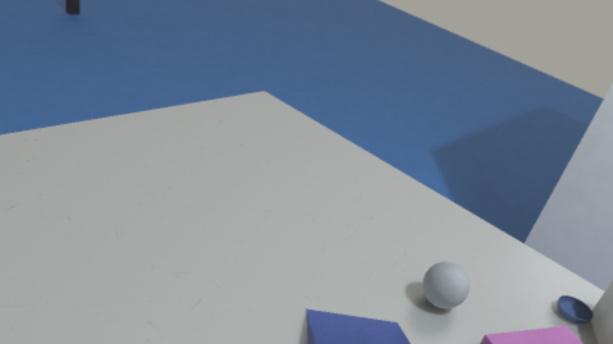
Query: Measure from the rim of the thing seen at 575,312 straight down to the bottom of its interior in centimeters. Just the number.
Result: 1.1
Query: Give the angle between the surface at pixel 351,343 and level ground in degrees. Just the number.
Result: 20
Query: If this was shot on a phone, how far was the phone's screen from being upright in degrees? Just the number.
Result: 27
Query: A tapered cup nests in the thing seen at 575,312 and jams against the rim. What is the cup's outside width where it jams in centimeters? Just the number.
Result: 5.1
